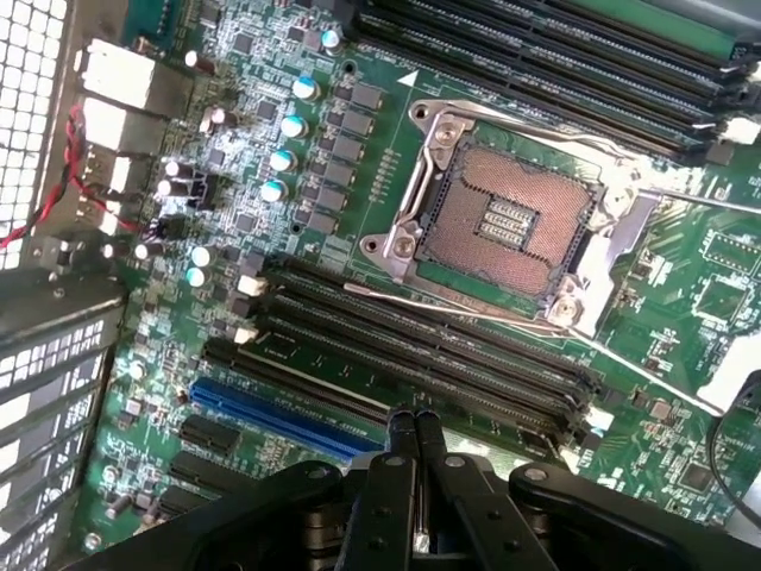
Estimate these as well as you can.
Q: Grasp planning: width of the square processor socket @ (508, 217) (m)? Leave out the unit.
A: 0.059
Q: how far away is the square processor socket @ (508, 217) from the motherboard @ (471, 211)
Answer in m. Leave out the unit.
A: 0.015
